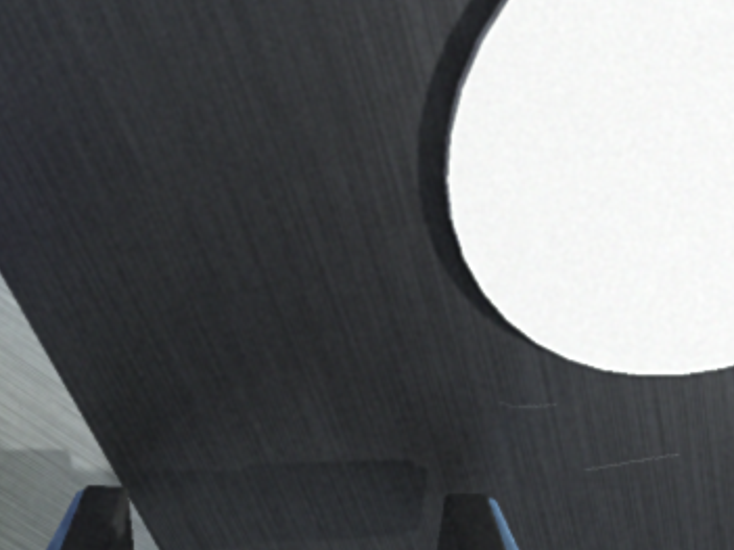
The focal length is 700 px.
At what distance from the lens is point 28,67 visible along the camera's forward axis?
0.109m

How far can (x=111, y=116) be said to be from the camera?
0.113 meters

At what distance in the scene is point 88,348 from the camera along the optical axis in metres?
0.131

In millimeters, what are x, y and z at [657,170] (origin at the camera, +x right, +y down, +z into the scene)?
(47, -17, 120)

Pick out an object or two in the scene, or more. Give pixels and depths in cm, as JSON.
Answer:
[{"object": "coaster", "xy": [716, 109], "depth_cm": 11.7}]

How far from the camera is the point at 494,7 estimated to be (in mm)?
111

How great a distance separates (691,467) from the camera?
153 millimetres

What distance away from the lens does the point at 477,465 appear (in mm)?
149

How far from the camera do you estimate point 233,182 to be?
0.392 ft

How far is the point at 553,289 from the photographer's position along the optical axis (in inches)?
5.05
